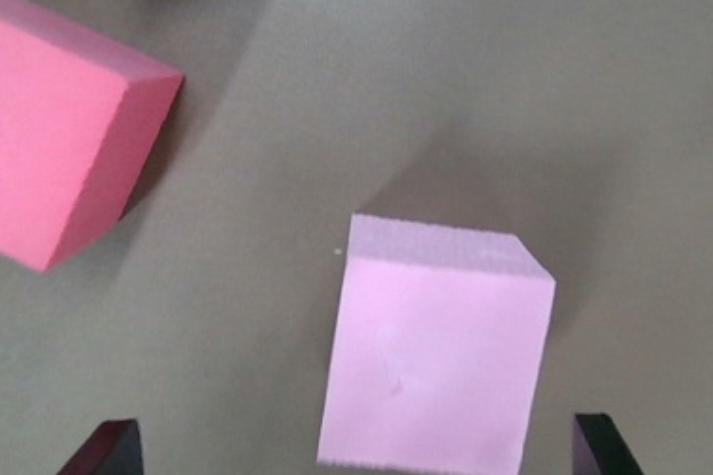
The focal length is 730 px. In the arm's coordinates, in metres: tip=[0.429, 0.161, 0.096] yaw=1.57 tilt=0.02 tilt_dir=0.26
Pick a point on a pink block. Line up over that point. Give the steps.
Pink block: pixel (446, 310)
Spot straight below the gripper: (365, 352)
Error right in the image ≈ 0.023 m
Error up in the image ≈ 0.012 m
Image right, in the arm's axes = (cos(yaw), sin(yaw)) = (cos(1.57), sin(1.57)) = (0.001, 1.000)
Image up, in the arm's axes = (-sin(yaw), cos(yaw)) = (-1.000, 0.001)
Move = error right × image right + error up × image up = 0.023 × (0.001, 1.000) + 0.012 × (-1.000, 0.001) = (-0.012, 0.023) m
New position = tip + move = (0.429, 0.161) + (-0.012, 0.023) = (0.417, 0.184) m
Distance to move = √((-0.012)² + 0.023²) = 0.026 m
Lined up before the move (within 0.02 m)? 0.026 ≥ 0.02, so no
